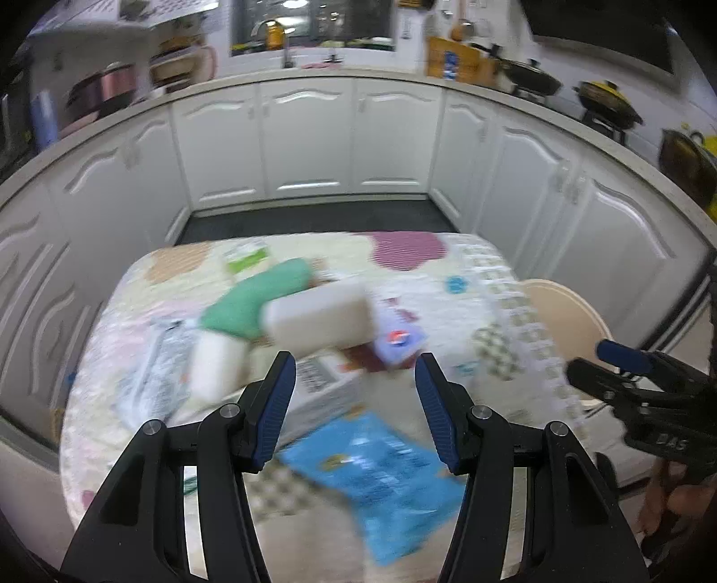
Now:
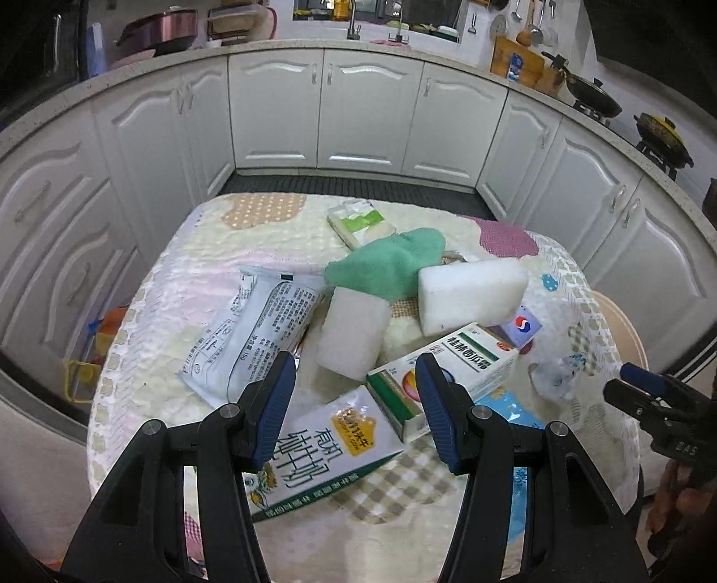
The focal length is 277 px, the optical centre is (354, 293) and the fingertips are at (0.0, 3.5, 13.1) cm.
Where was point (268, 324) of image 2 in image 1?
[160, 363]
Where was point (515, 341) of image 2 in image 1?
[387, 358]
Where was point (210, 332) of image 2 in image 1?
[131, 372]
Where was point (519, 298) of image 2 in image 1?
[369, 316]
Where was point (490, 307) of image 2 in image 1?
[339, 330]
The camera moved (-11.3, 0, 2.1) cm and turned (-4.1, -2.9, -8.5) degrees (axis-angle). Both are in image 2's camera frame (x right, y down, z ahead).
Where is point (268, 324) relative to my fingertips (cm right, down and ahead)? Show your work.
Same point in image 1: (160, 363)
Lens distortion: too large to triangulate
Estimated depth ~ 19.4 cm
Right of the camera ~ -6.3 cm
Down from the camera ~ 2.3 cm
From the fingertips = (right, down, depth) - fingertips = (-6.3, 2.3, 19.4) - (0.0, 3.5, 13.1) = (-6.3, -1.2, 6.3) cm
Between the fingers? no
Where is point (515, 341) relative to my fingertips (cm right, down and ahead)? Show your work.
Same point in image 1: (387, 358)
Lens distortion: too large to triangulate
Estimated depth ~ 21.9 cm
Right of the camera ~ 14.7 cm
Down from the camera ~ 4.4 cm
From the fingertips = (right, down, depth) - fingertips = (14.7, 4.4, 21.9) - (0.0, 3.5, 13.1) = (14.7, 0.9, 8.8) cm
Between the fingers? no
